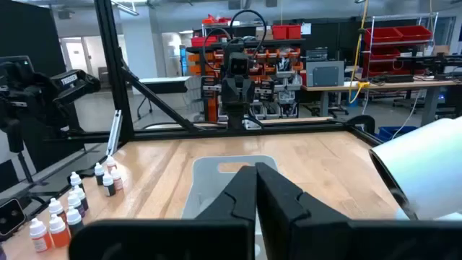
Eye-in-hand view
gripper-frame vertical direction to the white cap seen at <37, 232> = Down
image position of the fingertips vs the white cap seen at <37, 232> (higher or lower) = Higher
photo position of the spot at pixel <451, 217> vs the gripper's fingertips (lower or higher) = Lower
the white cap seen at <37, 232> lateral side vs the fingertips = Left
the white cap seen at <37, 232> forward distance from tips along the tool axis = 158 mm
